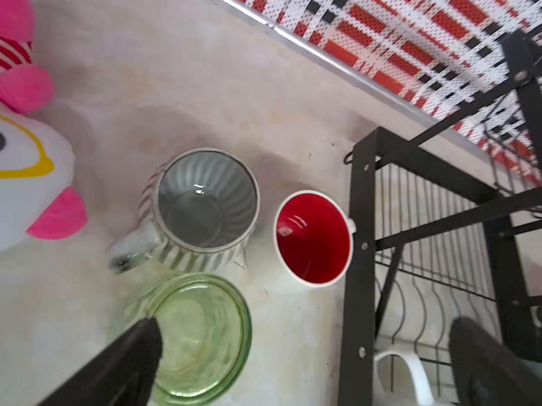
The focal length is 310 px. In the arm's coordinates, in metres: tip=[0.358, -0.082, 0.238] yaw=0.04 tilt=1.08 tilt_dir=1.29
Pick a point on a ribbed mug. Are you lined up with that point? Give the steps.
Ribbed mug: pixel (206, 200)
Spot straight below the gripper: (218, 342)
Error right in the image ~ 0.005 m (measured in the arm's xy plane; from this camera angle, the point appears left of the landing spot)
Error up in the image ~ 0.118 m
Image right, in the arm's axes = (cos(yaw), sin(yaw)) = (cos(0.04), sin(0.04)) = (0.999, 0.040)
Image up, in the arm's axes = (-sin(yaw), cos(yaw)) = (-0.040, 0.999)
Move = error right * image right + error up * image up = 0.005 * (0.999, 0.040) + 0.118 * (-0.040, 0.999) = (0.000, 0.118) m
Goal = tip + move = (0.358, -0.082) + (0.000, 0.118) = (0.358, 0.036) m
Length of the move = sqrt(0.000**2 + 0.118**2) = 0.118 m
Lined up (within 0.02 m)? 0.118 >= 0.02, so no
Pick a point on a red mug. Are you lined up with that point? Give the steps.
Red mug: pixel (312, 237)
Spot straight below the gripper: (218, 342)
Error right in the image ~ 0.120 m
Error up in the image ~ 0.098 m
Image right, in the arm's axes = (cos(yaw), sin(yaw)) = (cos(0.04), sin(0.04)) = (0.999, 0.040)
Image up, in the arm's axes = (-sin(yaw), cos(yaw)) = (-0.040, 0.999)
Move = error right * image right + error up * image up = 0.120 * (0.999, 0.040) + 0.098 * (-0.040, 0.999) = (0.116, 0.103) m
Goal = tip + move = (0.358, -0.082) + (0.116, 0.103) = (0.474, 0.021) m
Length of the move = sqrt(0.116**2 + 0.103**2) = 0.155 m
Lined up (within 0.02 m)? 0.155 >= 0.02, so no
